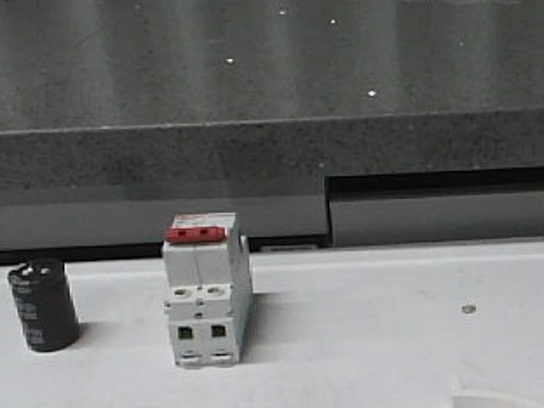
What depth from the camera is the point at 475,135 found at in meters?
0.526

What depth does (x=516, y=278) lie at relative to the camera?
523mm

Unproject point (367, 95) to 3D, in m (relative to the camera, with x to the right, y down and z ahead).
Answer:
(0.063, -0.072, 0.570)

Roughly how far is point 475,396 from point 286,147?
21.5cm

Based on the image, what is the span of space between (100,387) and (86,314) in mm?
83

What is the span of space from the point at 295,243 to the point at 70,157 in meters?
0.155

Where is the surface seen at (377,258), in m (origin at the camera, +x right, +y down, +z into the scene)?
(0.070, 0.036, 0.566)

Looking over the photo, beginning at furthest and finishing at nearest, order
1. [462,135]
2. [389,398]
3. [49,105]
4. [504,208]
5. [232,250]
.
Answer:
1. [49,105]
2. [504,208]
3. [462,135]
4. [232,250]
5. [389,398]

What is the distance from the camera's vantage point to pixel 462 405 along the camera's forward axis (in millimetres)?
393

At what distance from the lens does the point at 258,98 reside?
1.926 ft

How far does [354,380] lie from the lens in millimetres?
444

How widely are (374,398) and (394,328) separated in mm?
66

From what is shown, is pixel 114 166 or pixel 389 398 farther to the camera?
pixel 114 166

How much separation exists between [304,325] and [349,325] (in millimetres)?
27

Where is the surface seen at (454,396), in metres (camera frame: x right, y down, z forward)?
(0.086, 0.091, 0.394)

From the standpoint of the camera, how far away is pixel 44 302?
493 millimetres

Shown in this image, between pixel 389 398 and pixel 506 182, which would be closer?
pixel 389 398

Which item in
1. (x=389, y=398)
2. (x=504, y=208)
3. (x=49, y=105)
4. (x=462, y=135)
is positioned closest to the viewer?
(x=389, y=398)

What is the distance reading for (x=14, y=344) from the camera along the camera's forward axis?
0.521 meters

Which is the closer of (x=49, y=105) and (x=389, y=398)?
(x=389, y=398)

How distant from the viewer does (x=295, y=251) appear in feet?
1.935

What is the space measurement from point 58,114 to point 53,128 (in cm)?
3.0

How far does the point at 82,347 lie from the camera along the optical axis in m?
0.507
